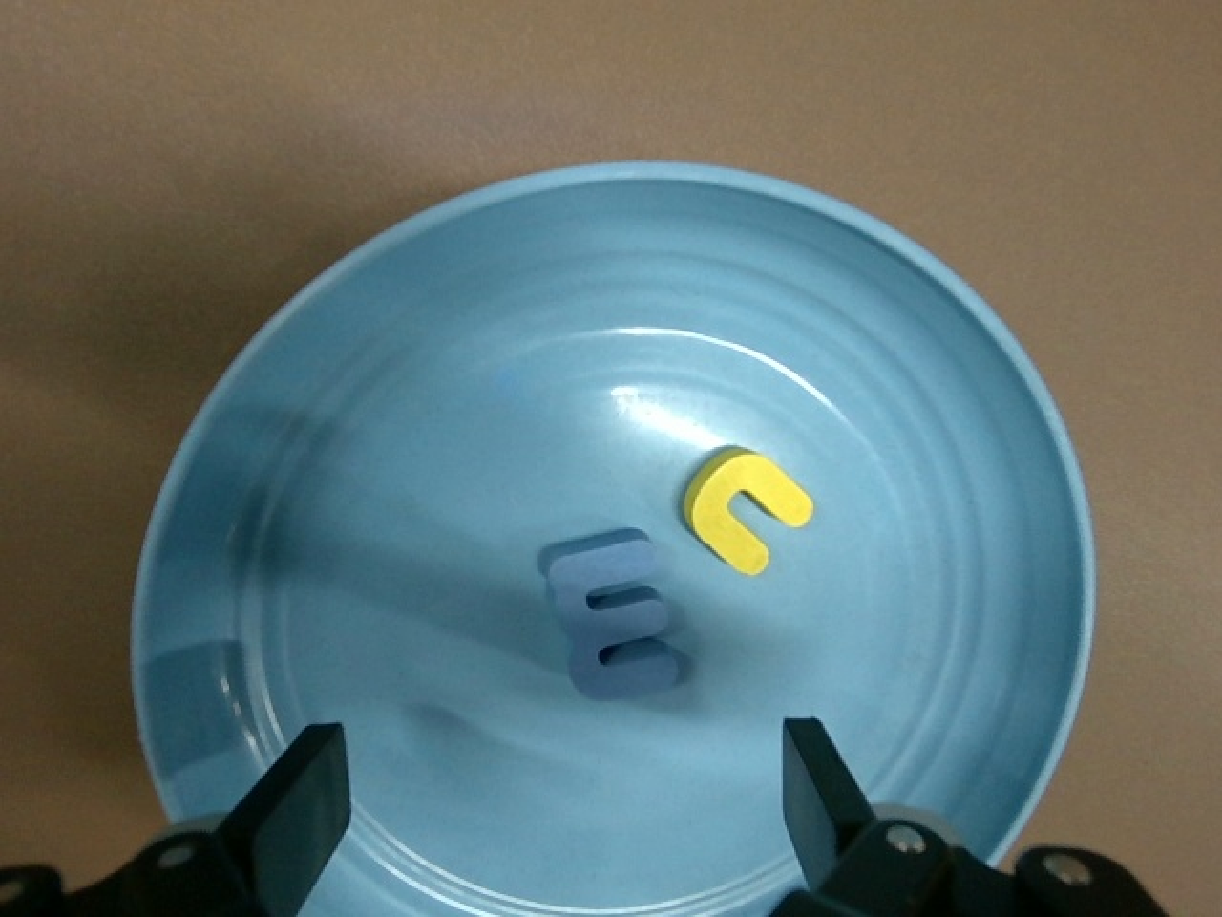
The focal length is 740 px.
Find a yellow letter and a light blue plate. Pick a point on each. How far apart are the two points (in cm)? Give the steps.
Yellow letter: pixel (713, 503), depth ≈ 15.8 cm
Light blue plate: pixel (344, 476), depth ≈ 15.2 cm
Difference across the image ≈ 7.7 cm
Depth difference = 15.8 − 15.2 = 0.6 cm
Distance = √(difference across the image² + depth difference²) = √(7.7² + 0.6²) = 7.7 cm
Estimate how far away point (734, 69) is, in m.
0.153
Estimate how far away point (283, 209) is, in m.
0.147
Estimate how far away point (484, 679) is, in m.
0.168
